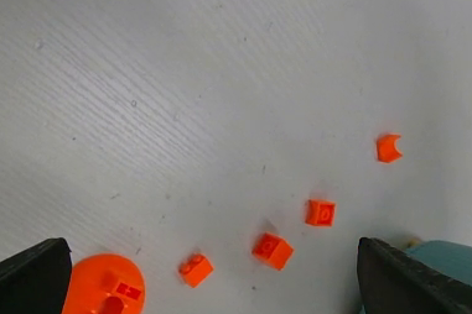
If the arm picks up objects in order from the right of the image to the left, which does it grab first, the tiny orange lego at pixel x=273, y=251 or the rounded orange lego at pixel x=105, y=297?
the tiny orange lego
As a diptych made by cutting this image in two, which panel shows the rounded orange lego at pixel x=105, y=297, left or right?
left
